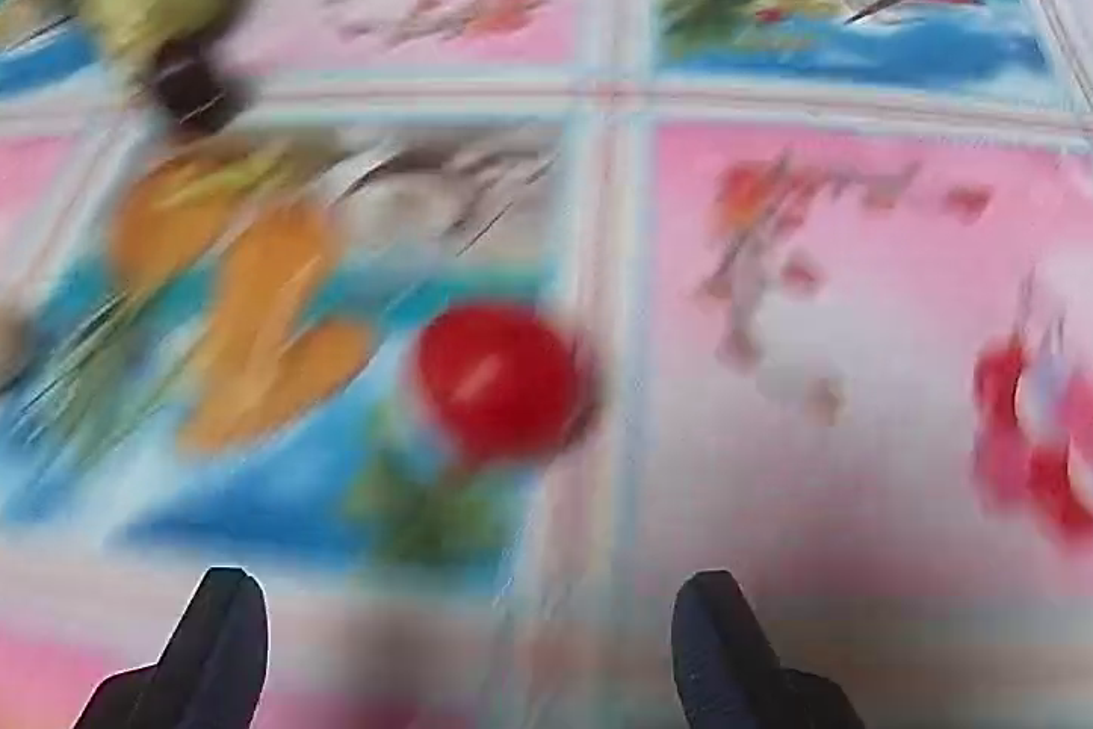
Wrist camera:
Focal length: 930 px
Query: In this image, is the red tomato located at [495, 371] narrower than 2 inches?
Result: Yes
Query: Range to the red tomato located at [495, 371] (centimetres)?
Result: Estimated at 15.8 centimetres.
